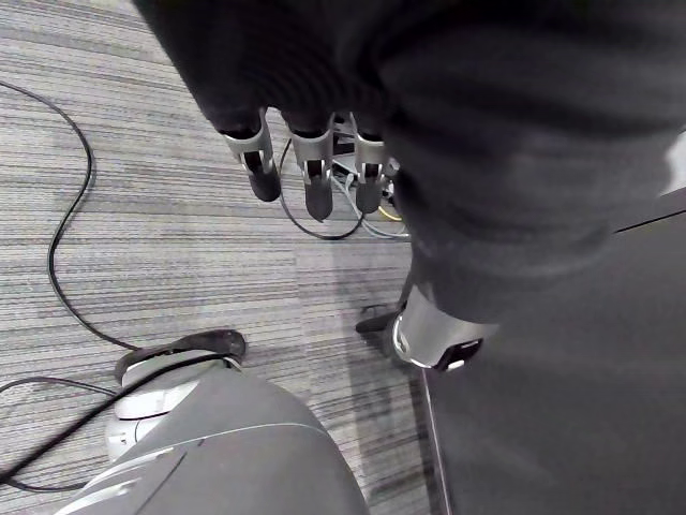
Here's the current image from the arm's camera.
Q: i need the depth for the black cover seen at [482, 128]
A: approx. 54 millimeters
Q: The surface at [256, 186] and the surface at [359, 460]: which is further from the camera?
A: the surface at [359, 460]
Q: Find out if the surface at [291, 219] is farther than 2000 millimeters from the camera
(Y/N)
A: N
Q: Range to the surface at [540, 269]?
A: approx. 68 millimeters
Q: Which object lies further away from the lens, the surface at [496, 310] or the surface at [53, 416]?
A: the surface at [53, 416]
